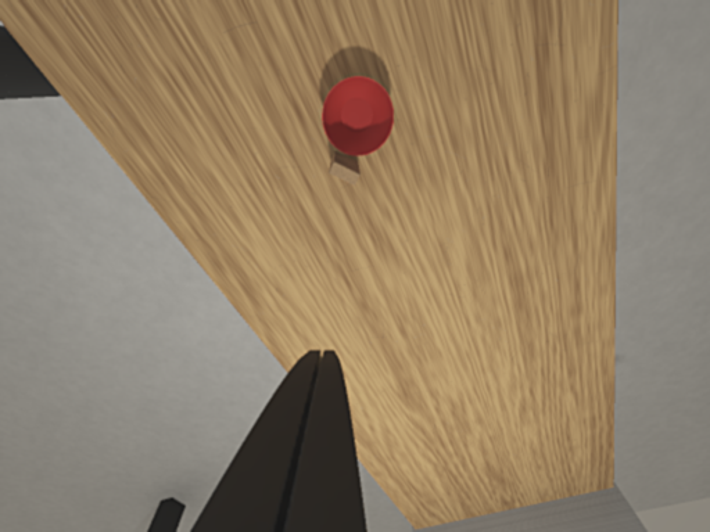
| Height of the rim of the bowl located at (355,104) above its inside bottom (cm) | 4.4 |
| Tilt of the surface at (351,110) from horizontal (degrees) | 1 |
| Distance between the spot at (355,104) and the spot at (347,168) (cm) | 10.1 |
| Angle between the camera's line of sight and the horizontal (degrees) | 59 |
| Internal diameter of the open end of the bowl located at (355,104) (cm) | 9.0 |
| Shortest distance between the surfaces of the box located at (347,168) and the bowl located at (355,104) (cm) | 1.0 |
